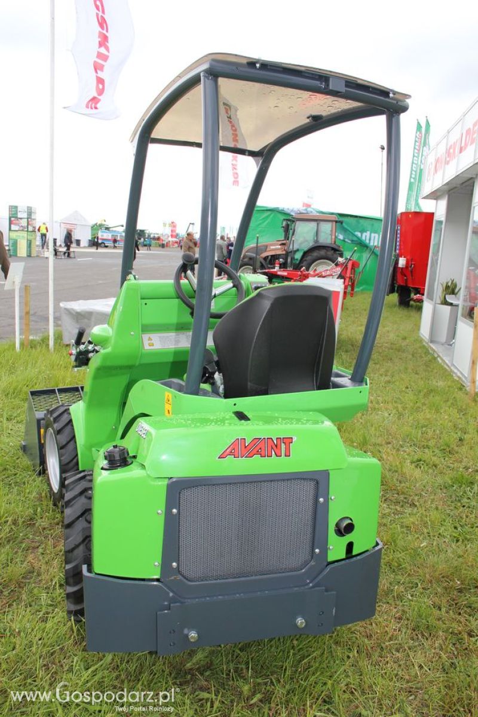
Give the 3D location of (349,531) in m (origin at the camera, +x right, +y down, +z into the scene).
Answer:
(0.37, 0.58, 1.89)

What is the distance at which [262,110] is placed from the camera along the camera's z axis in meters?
2.48

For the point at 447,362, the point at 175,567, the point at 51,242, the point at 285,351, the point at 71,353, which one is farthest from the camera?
the point at 447,362

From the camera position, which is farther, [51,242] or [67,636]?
[51,242]

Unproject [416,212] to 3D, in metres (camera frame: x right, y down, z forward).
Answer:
(4.37, -3.61, 13.88)

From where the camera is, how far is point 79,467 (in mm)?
2869

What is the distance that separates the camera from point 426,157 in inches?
438

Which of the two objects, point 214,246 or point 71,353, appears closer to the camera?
point 214,246

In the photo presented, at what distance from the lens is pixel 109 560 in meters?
1.72

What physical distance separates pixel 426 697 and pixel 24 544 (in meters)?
1.95

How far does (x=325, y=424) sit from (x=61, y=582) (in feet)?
4.97

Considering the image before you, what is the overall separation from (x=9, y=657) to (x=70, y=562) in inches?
18.1

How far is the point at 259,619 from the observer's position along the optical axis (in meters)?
1.82

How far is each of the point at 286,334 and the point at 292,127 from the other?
4.15ft

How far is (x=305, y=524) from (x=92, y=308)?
18.2 feet

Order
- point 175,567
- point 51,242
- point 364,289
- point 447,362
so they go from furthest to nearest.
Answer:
point 364,289 > point 447,362 > point 51,242 > point 175,567

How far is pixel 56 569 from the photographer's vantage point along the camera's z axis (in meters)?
2.64

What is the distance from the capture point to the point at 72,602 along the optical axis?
2002 millimetres

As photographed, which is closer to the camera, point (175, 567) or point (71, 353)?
point (175, 567)

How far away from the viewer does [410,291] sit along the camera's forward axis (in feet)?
48.4

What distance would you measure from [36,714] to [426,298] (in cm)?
963

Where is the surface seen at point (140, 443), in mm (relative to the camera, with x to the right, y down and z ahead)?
(-325, 279, 1852)

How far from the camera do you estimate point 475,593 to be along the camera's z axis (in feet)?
8.70
